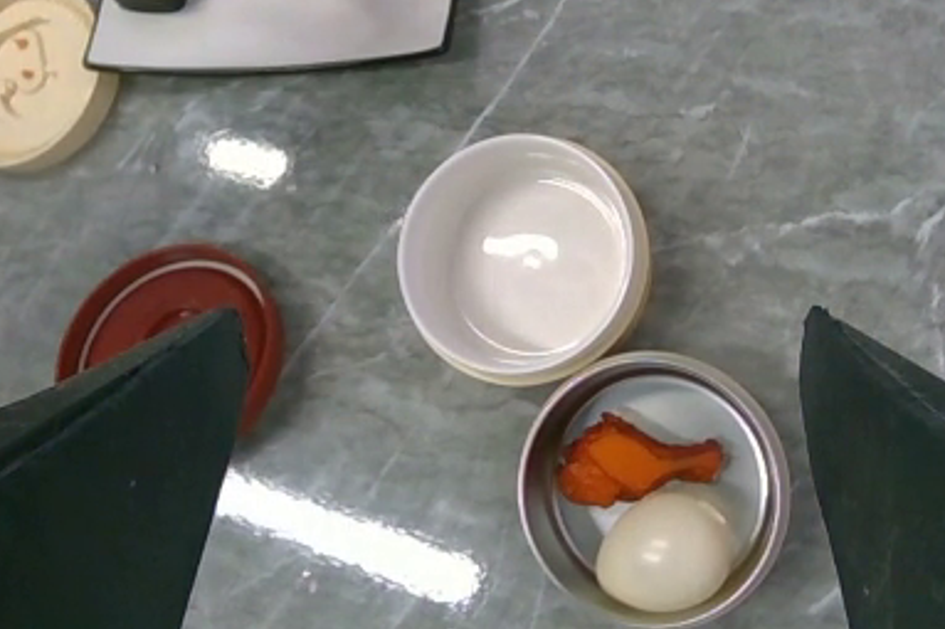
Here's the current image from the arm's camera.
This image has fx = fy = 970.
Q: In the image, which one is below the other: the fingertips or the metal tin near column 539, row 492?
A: the metal tin near column 539, row 492
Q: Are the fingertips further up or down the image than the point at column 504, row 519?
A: up
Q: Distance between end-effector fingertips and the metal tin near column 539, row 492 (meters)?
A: 0.310 m
